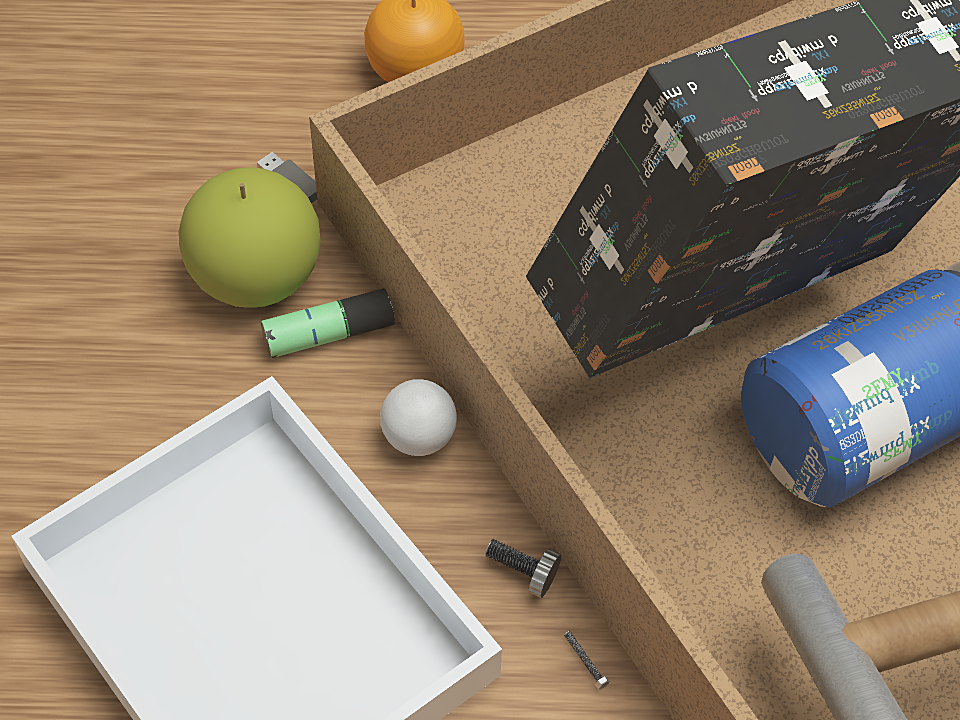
> How far does the camera sit from the box at (756,175) in cm? Use a full sentence.
The range from the camera to the box at (756,175) is 70.4 centimetres.
> Has the bolt at (587,661) got more than 200 centimetres of space between it and the camera? (yes/no)
no
> From where this photo was taken, how far away is the battery at (327,322) in cm? Use a full sentence.
The depth of the battery at (327,322) is 93.5 centimetres.
> does point (771,634) sit further than 200 centimetres away from the lens
(yes/no)
no
> How far does point (300,78) lie from the point of view of this shot in cm? Use a full sentence.
The distance from the camera to point (300,78) is 105.8 centimetres.
> Which of point (421,154) and point (849,657) is at the front, depth-wise? Use a full sentence.
For point (421,154) versus point (849,657), closer to the camera is point (849,657).
> I want to know how far the tray at (255,582) is from the camera. In cm, please. Use a full sentence.
The tray at (255,582) appears at a camera distance of 86.8 centimetres.
